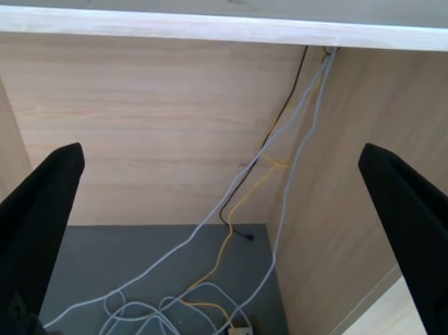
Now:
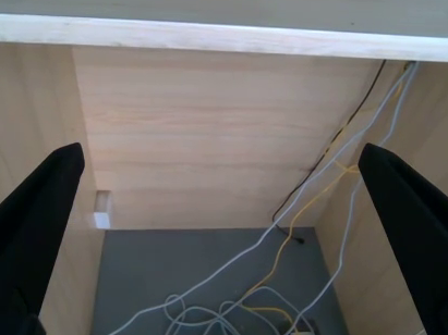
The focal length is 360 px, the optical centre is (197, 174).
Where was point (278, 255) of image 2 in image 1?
[225, 251]
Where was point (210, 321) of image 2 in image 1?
[148, 316]
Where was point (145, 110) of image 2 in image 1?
[71, 103]
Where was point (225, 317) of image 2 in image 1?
[163, 312]
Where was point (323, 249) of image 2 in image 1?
[271, 246]
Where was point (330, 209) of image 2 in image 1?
[276, 205]
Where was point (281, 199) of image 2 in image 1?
[227, 195]
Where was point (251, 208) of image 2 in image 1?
[197, 204]
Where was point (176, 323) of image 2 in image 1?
[113, 318]
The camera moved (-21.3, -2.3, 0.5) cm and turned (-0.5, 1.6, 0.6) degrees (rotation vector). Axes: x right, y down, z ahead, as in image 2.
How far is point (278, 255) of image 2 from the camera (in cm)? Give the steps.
In image 1: (225, 251)
Lens distortion: small
Without the rotation = (225, 251) rotated by (0.5, -1.6, -0.6) degrees = (216, 247)
Parallax in x = 216 - 278 = -62 px
Pixels from centre = 216 - 197 = 19 px
Depth = (focal length · move right - pixels from centre · move ahead) / parallax = (360 · (-21.3) - 19 · 0.5) / (-62) = (-7668 - 9.5) / (-62) = -7677.5 / (-62) = 123.8 cm
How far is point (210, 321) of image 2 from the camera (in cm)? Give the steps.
In image 1: (148, 316)
Lens distortion: small
Without the rotation = (148, 316) rotated by (0.5, -1.6, -0.6) degrees = (139, 314)
Parallax in x = 139 - 210 = -71 px
Pixels from centre = 139 - 197 = -58 px
Depth = (focal length · move right - pixels from centre · move ahead) / parallax = (360 · (-21.3) - (-58) · 0.5) / (-71) = (-7668 - (-29)) / (-71) = -7639 / (-71) = 107.6 cm
